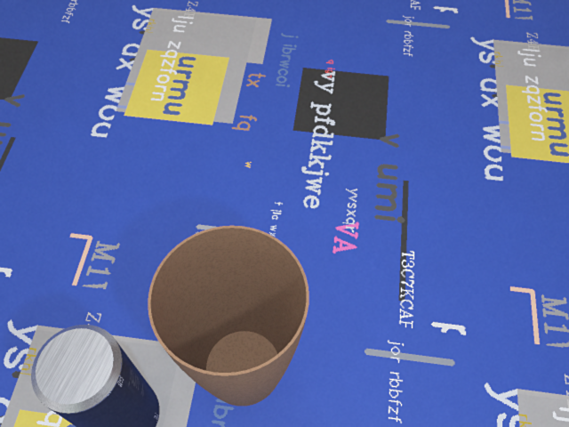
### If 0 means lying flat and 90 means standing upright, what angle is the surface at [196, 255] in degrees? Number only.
86

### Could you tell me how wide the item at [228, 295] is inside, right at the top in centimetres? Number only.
9.3

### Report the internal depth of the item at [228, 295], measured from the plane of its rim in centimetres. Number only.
14.7

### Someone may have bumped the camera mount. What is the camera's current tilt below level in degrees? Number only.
59

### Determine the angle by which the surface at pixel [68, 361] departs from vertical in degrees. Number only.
90

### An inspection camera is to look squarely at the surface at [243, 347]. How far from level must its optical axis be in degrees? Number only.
90

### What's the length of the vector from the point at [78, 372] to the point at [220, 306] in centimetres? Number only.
13.3

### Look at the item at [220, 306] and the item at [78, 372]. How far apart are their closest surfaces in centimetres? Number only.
2.4

